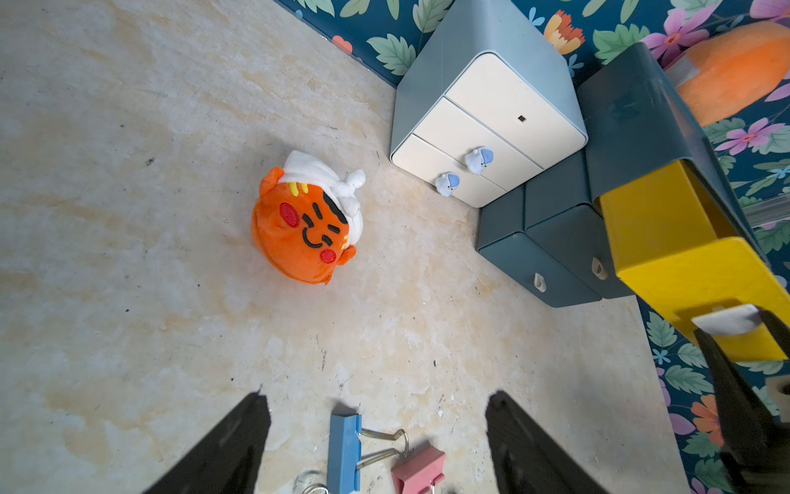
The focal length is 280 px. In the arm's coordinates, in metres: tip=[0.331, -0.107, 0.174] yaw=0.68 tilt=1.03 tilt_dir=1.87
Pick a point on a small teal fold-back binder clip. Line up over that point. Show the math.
Small teal fold-back binder clip: pixel (347, 462)
Going straight down, the gripper lands at: (276, 397)
Gap right in the image ~ 0.059 m
Gap up in the image ~ -0.045 m
Image right, in the arm's axes = (cos(yaw), sin(yaw)) = (cos(0.68), sin(0.68)) = (0.778, 0.629)
Image up, in the arm's axes = (-sin(yaw), cos(yaw)) = (-0.629, 0.778)
Move = gap right * image right + gap up * image up = 0.059 * (0.778, 0.629) + (-0.045) * (-0.629, 0.778) = (0.074, 0.002) m
Goal = tip + move = (0.331, -0.107) + (0.074, 0.002) = (0.405, -0.105) m
Distance to move = sqrt(0.074**2 + 0.002**2) = 0.074 m
Lined up before the move (within 0.02 m)? 0.074 >= 0.02, so no
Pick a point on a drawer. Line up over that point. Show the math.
Drawer: pixel (448, 129)
Going straight down, the gripper lands at: (276, 397)
Gap right in the image ~ 0.129 m
Gap up in the image ~ 0.256 m
Image right, in the arm's axes = (cos(yaw), sin(yaw)) = (cos(0.68), sin(0.68)) = (0.778, 0.629)
Image up, in the arm's axes = (-sin(yaw), cos(yaw)) = (-0.629, 0.778)
Move = gap right * image right + gap up * image up = 0.129 * (0.778, 0.629) + 0.256 * (-0.629, 0.778) = (-0.061, 0.280) m
Goal = tip + move = (0.331, -0.107) + (-0.061, 0.280) = (0.270, 0.173) m
Distance to move = sqrt((-0.061)**2 + 0.280**2) = 0.287 m
Lined up before the move (within 0.02 m)? 0.287 >= 0.02, so no
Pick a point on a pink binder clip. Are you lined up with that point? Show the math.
Pink binder clip: pixel (415, 477)
Going straight down, the gripper lands at: (276, 397)
Gap right in the image ~ 0.125 m
Gap up in the image ~ -0.061 m
Image right, in the arm's axes = (cos(yaw), sin(yaw)) = (cos(0.68), sin(0.68)) = (0.778, 0.629)
Image up, in the arm's axes = (-sin(yaw), cos(yaw)) = (-0.629, 0.778)
Move = gap right * image right + gap up * image up = 0.125 * (0.778, 0.629) + (-0.061) * (-0.629, 0.778) = (0.136, 0.031) m
Goal = tip + move = (0.331, -0.107) + (0.136, 0.031) = (0.467, -0.076) m
Distance to move = sqrt(0.136**2 + 0.031**2) = 0.139 m
Lined up (within 0.02 m)? 0.139 >= 0.02, so no
